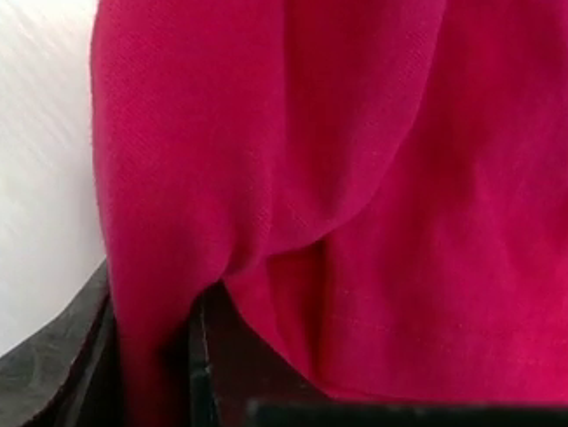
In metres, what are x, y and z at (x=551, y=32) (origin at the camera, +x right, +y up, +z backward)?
(0.067, 0.046, -0.181)

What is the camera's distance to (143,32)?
110 millimetres

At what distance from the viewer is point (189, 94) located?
112mm

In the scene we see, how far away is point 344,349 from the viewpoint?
0.568 ft

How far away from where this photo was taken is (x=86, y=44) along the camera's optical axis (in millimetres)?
166

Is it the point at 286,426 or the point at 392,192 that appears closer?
the point at 286,426

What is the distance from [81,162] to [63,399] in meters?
0.111

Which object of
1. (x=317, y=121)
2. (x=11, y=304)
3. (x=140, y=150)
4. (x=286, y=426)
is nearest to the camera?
(x=286, y=426)

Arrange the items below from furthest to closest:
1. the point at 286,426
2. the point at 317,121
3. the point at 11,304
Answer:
the point at 11,304 → the point at 317,121 → the point at 286,426

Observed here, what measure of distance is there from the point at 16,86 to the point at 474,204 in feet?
0.385

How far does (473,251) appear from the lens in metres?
0.176

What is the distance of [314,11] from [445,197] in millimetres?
60

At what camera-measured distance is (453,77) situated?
0.178 m

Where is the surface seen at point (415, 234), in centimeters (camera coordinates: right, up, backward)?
(3.1, -0.5, -17.3)

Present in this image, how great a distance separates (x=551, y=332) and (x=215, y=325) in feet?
0.393

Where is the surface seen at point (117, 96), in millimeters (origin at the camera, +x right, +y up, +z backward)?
(-27, 19, -109)

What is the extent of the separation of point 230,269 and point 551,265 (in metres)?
0.097

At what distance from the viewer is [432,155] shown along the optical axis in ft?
0.575

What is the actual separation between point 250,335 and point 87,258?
0.094 meters

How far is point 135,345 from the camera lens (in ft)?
0.356

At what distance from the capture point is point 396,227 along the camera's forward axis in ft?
0.569

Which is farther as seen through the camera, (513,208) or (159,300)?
(513,208)

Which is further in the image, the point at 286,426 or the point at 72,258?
the point at 72,258
